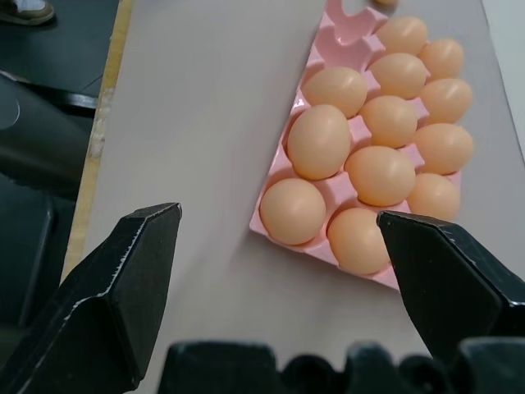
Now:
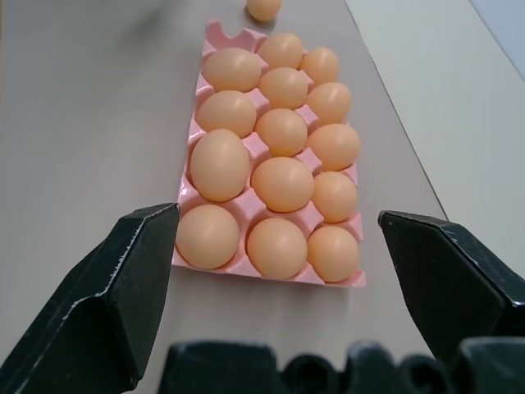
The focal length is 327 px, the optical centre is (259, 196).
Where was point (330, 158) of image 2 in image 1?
[435, 159]
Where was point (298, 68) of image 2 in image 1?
[418, 57]
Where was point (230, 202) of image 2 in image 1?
[322, 182]
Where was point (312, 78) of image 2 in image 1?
[430, 70]
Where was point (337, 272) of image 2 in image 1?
hidden
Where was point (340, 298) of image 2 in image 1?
hidden
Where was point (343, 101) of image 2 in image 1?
[462, 100]
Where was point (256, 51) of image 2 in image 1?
[374, 32]
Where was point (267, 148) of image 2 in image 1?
[369, 134]
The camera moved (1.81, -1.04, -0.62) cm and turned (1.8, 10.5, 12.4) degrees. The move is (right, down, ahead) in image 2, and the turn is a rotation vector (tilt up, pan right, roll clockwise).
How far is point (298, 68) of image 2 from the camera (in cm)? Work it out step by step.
Match in image 1: (418, 57)
Lens distortion: small
With the camera's turn undone = (418, 57) rotated by (-1.8, -10.5, -12.4) degrees = (319, 54)
Disparity in x = 319 − 298 = 21 px
Pixels from centre = 319 − 259 = 60 px
Depth = (focal length × move right − pixels from centre × move ahead) / disparity = (327 × 1.81 − 60 × (-0.62)) / 21 = (591.87 − (-37.2)) / 21 = 629.07 / 21 = 30.0 cm
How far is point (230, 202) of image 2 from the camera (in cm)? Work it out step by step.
Match in image 1: (322, 182)
Lens distortion: small
With the camera's turn undone = (322, 182) rotated by (-1.8, -10.5, -12.4) degrees = (258, 186)
Disparity in x = 258 − 230 = 28 px
Pixels from centre = 258 − 259 = -1 px
Depth = (focal length × move right − pixels from centre × move ahead) / disparity = (327 × 1.81 − (-1) × (-0.62)) / 28 = (591.87 − 0.62) / 28 = 591.25 / 28 = 21.1 cm
